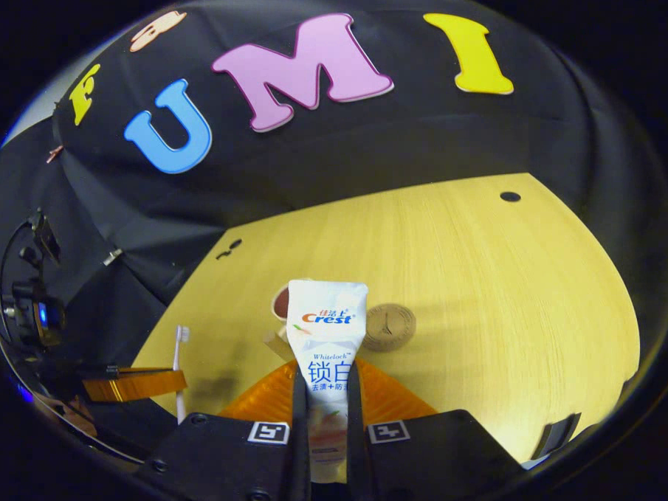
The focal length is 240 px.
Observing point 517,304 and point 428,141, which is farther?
point 428,141

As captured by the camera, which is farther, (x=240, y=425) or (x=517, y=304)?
(x=517, y=304)

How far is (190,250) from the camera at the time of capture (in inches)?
33.21

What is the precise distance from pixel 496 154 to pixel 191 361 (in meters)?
0.970

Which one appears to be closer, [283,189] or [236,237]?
[283,189]

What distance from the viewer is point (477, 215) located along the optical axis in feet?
1.466

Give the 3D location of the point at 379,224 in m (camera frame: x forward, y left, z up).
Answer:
(0.560, -0.110, 0.070)

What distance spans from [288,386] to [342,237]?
49.0cm

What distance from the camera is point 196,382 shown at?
35.0cm

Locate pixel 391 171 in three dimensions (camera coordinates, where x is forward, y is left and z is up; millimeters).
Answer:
(623, -164, 252)

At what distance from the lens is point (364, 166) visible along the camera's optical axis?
2.030ft

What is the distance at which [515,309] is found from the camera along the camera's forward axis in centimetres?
25.6

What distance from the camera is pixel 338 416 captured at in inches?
3.75

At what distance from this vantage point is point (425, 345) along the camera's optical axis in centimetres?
28.2

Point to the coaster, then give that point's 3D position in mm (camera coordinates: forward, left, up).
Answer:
[389,326], at (331, -84, -127)

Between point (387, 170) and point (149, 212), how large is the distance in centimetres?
86.4

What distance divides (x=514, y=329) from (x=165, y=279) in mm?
1167

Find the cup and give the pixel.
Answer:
[283, 306]

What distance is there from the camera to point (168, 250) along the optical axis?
80.6 centimetres
